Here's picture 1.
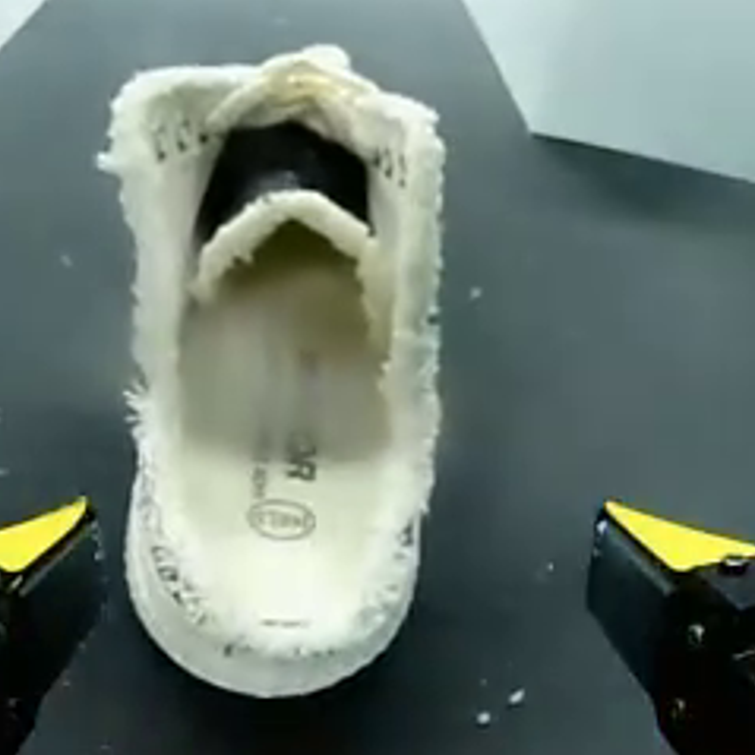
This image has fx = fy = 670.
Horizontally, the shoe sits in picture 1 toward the left.
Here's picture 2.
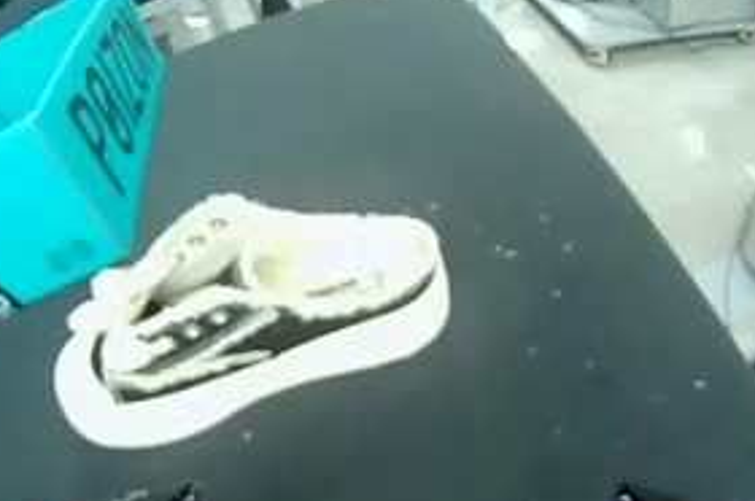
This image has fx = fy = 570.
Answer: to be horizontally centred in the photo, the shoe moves right.
